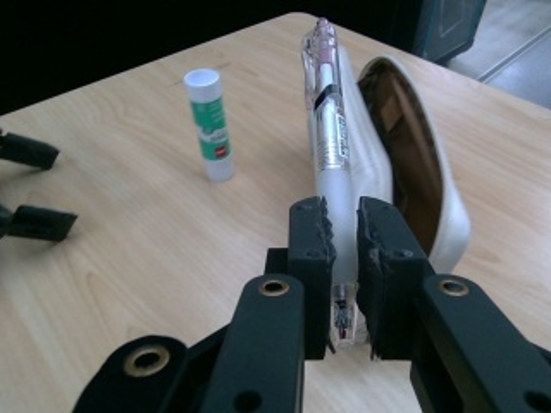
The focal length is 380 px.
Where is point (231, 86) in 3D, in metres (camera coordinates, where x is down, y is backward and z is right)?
(-0.144, -0.456, -0.051)

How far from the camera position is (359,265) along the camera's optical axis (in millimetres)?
88

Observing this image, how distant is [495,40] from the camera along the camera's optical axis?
1.930 meters

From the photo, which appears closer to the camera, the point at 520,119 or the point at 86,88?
the point at 520,119

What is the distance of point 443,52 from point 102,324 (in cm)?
178.2

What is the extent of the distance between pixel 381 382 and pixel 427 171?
0.128 metres

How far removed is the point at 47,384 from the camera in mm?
231

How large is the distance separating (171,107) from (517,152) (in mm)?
370

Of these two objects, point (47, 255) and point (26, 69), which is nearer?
point (47, 255)

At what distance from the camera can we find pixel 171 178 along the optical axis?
349mm

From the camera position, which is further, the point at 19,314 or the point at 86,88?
the point at 86,88

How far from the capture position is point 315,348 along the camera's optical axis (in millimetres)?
77

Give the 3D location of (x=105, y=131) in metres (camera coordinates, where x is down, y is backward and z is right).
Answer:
(-0.078, -0.403, -0.174)

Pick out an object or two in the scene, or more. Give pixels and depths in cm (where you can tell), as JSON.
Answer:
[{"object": "glue stick", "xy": [212, 121], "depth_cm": 29.6}, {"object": "clear pen", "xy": [329, 104]}, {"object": "open white pencil case", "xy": [422, 164], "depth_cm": 21.2}]

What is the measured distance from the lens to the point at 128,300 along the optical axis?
0.873 ft

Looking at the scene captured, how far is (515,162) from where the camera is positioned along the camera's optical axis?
0.343m

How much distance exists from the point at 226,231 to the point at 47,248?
0.136m

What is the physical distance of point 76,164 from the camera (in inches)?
14.53
